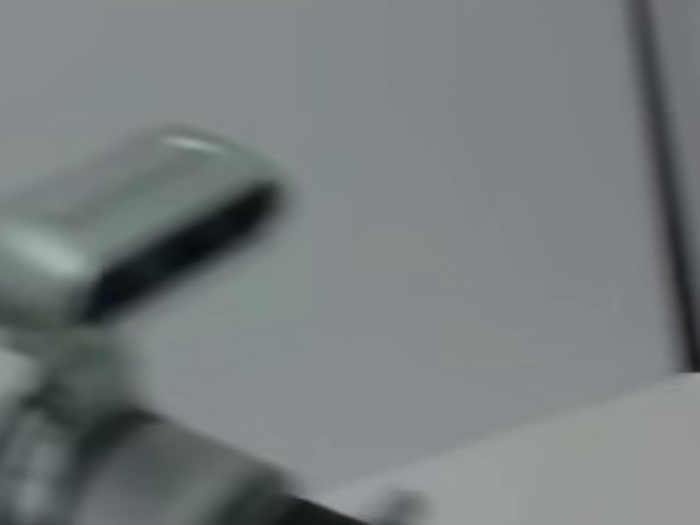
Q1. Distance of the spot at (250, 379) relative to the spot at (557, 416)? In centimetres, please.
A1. 19.1 centimetres

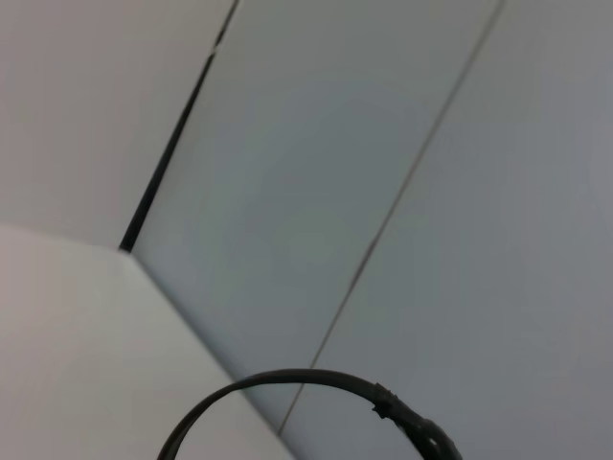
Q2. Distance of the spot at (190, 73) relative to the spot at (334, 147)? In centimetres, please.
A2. 27.1 centimetres

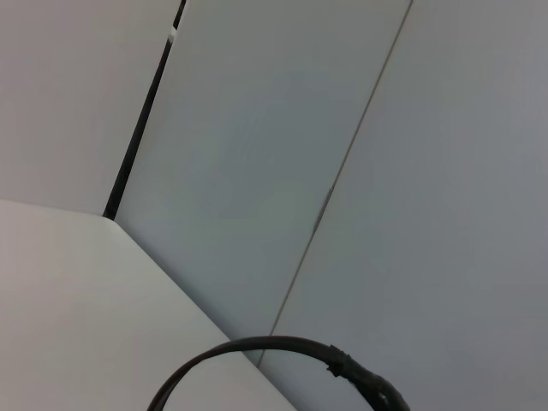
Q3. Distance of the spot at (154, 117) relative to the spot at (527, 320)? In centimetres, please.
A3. 56.9 centimetres

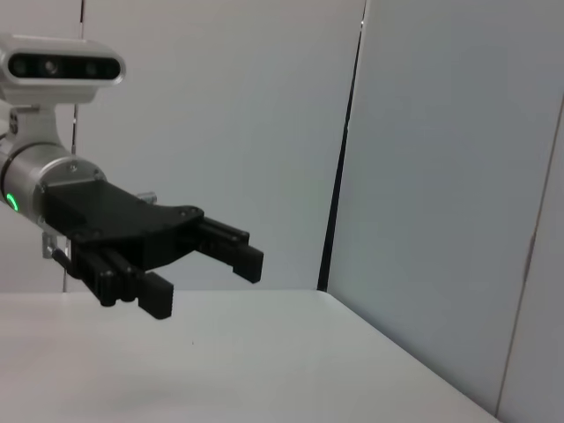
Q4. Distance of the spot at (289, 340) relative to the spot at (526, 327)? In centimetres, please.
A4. 28.3 centimetres

